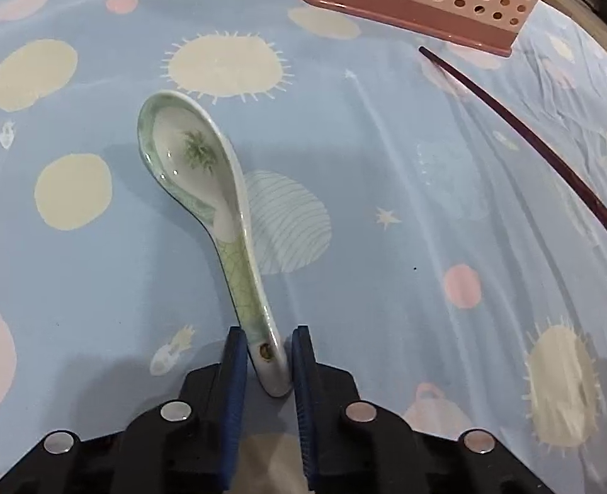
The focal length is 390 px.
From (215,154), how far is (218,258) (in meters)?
0.04

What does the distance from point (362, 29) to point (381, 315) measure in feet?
0.63

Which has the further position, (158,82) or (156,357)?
(158,82)

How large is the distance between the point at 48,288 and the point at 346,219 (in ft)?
0.39

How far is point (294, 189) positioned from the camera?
0.520 ft

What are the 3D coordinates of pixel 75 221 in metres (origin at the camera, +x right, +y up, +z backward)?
(-0.086, 0.009, -0.130)

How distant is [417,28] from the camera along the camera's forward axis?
24.8 cm

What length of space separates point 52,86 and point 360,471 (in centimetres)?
20.6

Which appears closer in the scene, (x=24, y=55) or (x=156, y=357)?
(x=156, y=357)

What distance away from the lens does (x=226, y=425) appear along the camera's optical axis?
0.07 metres

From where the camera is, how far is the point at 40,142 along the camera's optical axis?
13.9 centimetres

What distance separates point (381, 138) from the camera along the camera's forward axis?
18.3cm

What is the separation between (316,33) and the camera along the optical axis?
0.22 metres

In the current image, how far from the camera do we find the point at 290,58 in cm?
19.8

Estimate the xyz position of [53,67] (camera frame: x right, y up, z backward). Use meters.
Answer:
(-0.131, 0.096, -0.159)

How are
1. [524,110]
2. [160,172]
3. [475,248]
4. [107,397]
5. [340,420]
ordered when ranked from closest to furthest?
[340,420], [107,397], [160,172], [475,248], [524,110]

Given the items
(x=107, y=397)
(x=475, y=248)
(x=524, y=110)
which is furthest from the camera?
(x=524, y=110)

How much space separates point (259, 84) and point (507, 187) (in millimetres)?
143

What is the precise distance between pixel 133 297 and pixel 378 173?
117 millimetres

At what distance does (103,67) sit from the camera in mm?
167

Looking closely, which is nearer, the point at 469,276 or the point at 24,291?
the point at 24,291

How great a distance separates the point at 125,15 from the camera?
0.614 ft

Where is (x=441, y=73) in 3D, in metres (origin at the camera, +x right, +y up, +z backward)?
(0.093, 0.112, -0.226)
